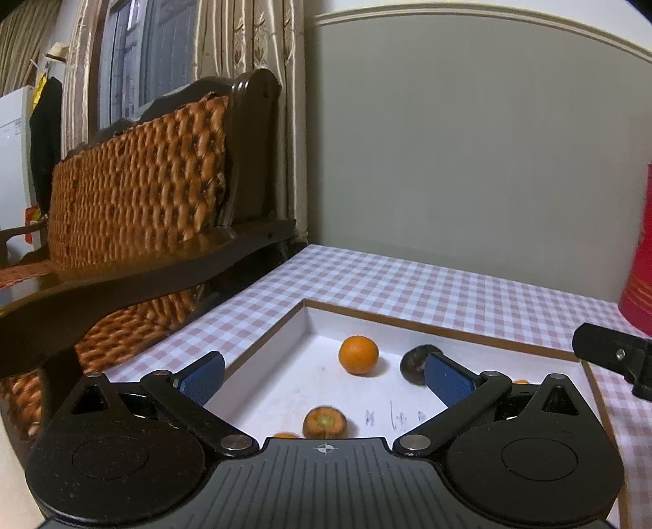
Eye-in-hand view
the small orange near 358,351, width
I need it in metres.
0.038 metres.

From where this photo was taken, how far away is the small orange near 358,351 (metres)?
0.278 metres.

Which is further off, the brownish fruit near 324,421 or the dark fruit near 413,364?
The dark fruit.

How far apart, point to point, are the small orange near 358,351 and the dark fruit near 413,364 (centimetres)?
5.3 centimetres.

